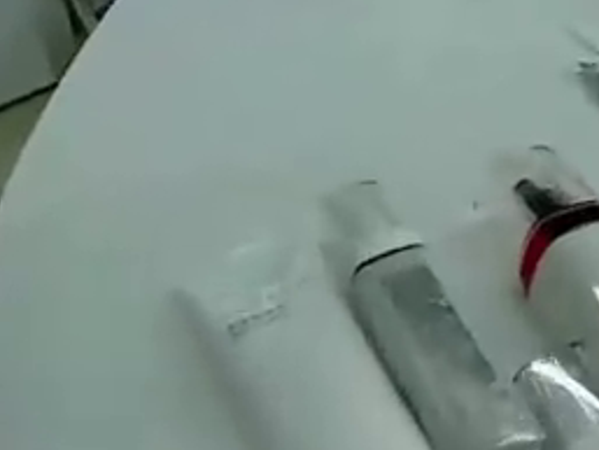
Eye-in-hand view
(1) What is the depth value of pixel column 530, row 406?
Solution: about 5.0 in
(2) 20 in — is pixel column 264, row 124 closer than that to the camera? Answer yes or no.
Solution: yes
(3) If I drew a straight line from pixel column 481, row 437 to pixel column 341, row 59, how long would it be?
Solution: about 11.1 in
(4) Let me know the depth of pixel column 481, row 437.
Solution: about 4.7 in
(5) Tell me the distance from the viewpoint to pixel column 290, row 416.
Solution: about 5.4 in
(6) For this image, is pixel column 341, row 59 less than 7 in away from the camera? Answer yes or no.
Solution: no
